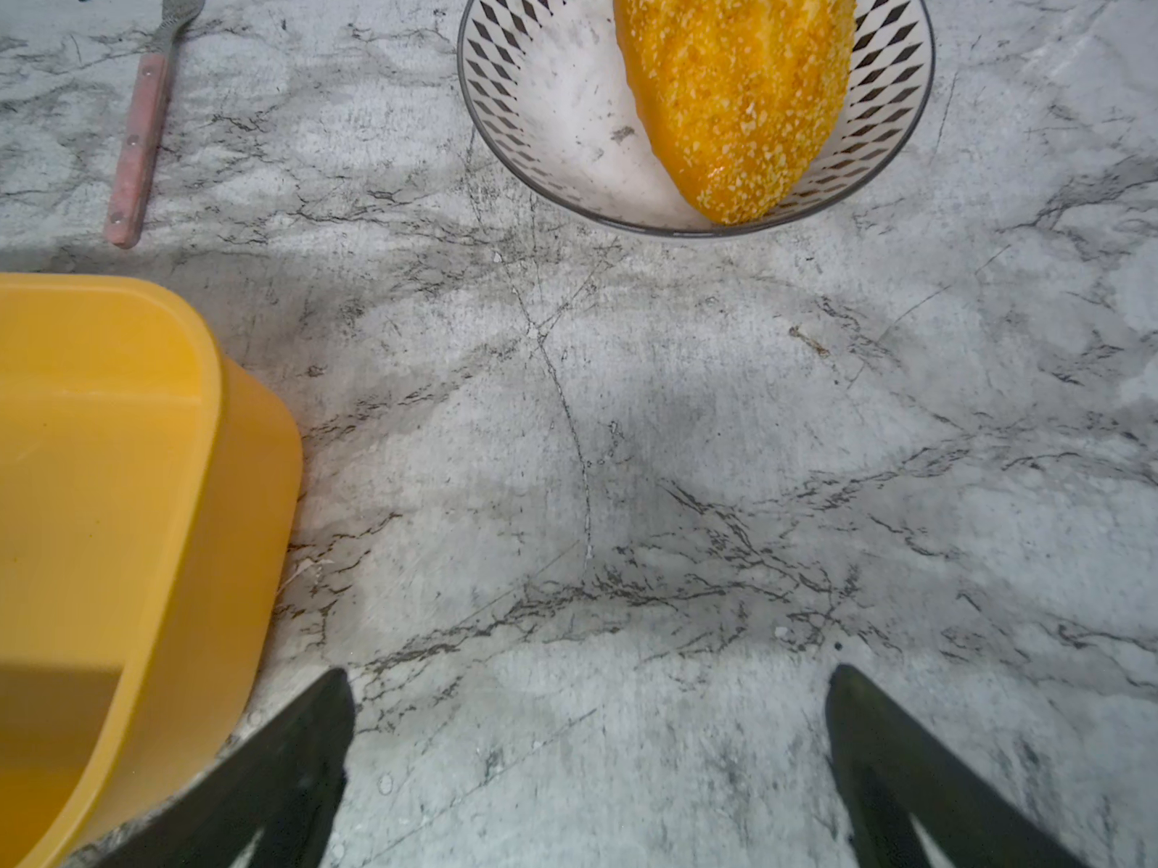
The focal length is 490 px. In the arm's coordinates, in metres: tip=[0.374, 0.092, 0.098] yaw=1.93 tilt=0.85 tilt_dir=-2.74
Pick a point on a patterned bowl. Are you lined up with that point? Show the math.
Patterned bowl: at (548, 98)
Going straight down, the gripper lands at: (605, 670)
Error right in the image ≈ -0.028 m
Error up in the image ≈ 0.250 m
Image right, in the arm's axes = (cos(yaw), sin(yaw)) = (cos(1.93), sin(1.93)) = (-0.352, 0.936)
Image up, in the arm's axes = (-sin(yaw), cos(yaw)) = (-0.936, -0.352)
Move = error right × image right + error up × image up = -0.028 × (-0.352, 0.936) + 0.250 × (-0.936, -0.352) = (-0.224, -0.114) m
Goal = tip + move = (0.374, 0.092) + (-0.224, -0.114) = (0.150, -0.022) m
Length of the move = √((-0.224)² + (-0.114)²) = 0.251 m
Lined up (within 0.02 m)? 0.251 ≥ 0.02, so no
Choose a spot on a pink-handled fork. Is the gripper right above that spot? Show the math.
Pink-handled fork: at (146, 83)
Going straight down, the gripper lands at: (605, 670)
Error right in the image ≈ -0.259 m
Error up in the image ≈ 0.280 m
Image right, in the arm's axes = (cos(yaw), sin(yaw)) = (cos(1.93), sin(1.93)) = (-0.352, 0.936)
Image up, in the arm's axes = (-sin(yaw), cos(yaw)) = (-0.936, -0.352)
Move = error right × image right + error up × image up = -0.259 × (-0.352, 0.936) + 0.280 × (-0.936, -0.352) = (-0.171, -0.341) m
Goal = tip + move = (0.374, 0.092) + (-0.171, -0.341) = (0.203, -0.249) m
Length of the move = √((-0.171)² + (-0.341)²) = 0.381 m
Lined up (within 0.02 m)? 0.381 ≥ 0.02, so no
